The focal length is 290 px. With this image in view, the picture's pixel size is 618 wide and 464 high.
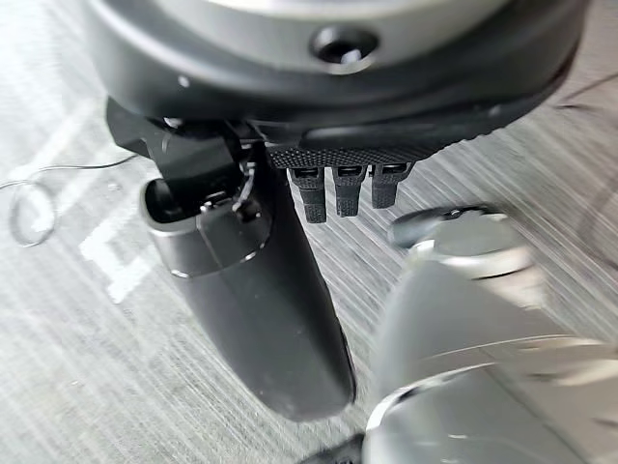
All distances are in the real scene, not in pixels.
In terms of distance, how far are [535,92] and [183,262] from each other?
0.258 ft

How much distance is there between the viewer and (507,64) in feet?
0.16

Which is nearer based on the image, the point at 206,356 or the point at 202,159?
the point at 202,159

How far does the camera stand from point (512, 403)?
0.12 m

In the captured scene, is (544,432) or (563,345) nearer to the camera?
(544,432)

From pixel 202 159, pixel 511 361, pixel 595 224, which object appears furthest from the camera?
pixel 595 224

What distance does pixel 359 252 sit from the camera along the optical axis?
0.58 metres

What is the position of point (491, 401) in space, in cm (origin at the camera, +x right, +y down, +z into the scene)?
(7.5, 6.6, 11.9)

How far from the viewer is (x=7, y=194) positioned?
69.9cm

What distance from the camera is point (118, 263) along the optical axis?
66.2 cm

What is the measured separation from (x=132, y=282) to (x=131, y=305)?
0.05 m

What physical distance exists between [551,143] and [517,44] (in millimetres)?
662

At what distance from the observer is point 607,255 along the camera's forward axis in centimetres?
53.0

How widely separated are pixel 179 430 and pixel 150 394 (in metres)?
0.10

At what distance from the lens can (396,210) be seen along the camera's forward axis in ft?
1.89

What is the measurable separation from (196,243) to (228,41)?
3.9 cm

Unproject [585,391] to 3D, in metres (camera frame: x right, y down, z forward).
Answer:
(0.114, 0.062, 0.118)

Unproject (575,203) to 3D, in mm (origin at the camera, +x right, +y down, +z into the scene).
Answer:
(494, -70, 535)

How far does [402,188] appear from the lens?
1.876ft

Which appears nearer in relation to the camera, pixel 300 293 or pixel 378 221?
pixel 300 293

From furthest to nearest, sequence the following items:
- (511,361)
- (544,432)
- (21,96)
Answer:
1. (21,96)
2. (511,361)
3. (544,432)

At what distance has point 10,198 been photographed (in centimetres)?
69.8

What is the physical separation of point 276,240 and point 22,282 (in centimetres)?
92.6
